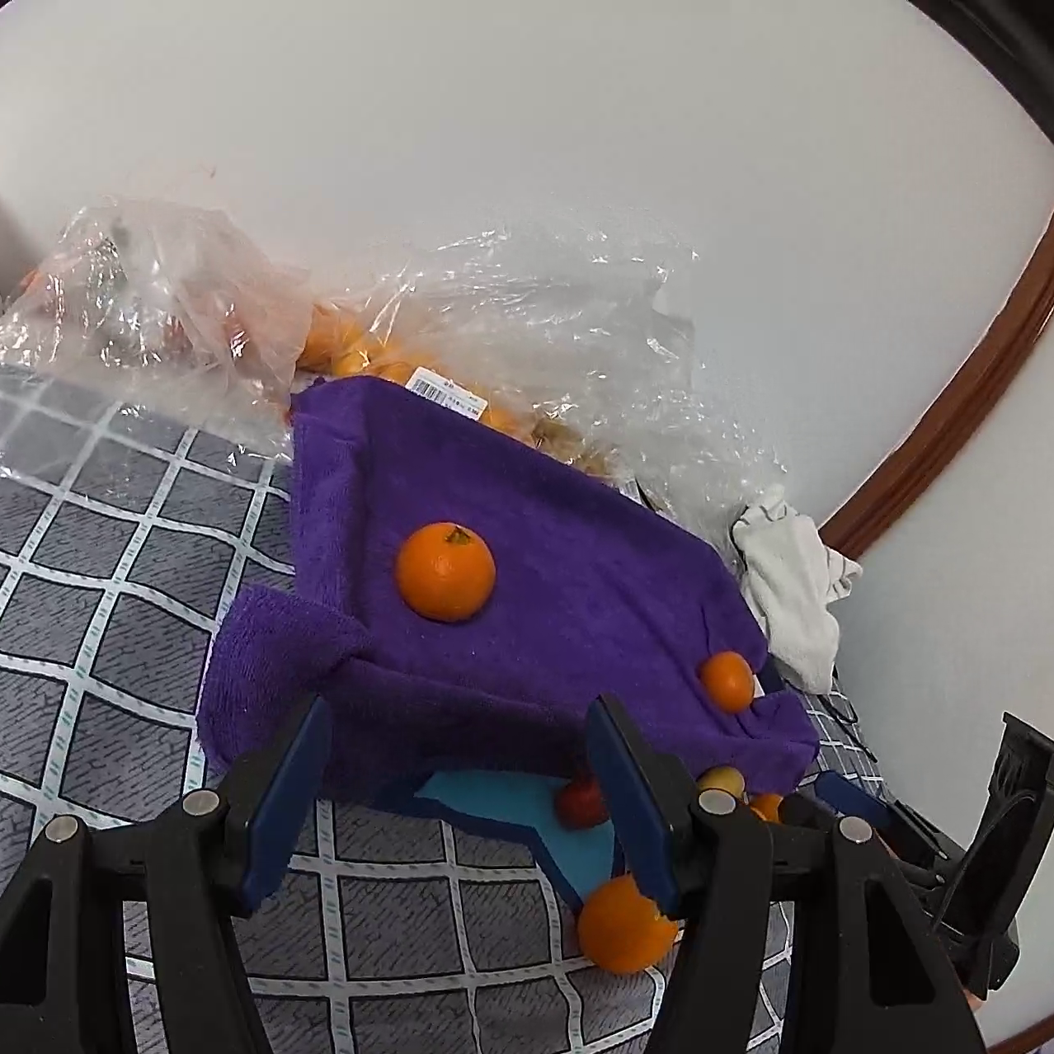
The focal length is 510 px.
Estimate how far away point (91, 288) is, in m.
0.179
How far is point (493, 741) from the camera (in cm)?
17.1
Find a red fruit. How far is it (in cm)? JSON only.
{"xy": [579, 806], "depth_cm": 18.0}
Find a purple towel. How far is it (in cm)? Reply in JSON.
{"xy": [606, 597], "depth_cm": 31.8}
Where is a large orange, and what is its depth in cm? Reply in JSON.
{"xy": [446, 563], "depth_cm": 20.5}
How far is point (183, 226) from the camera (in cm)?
21.5
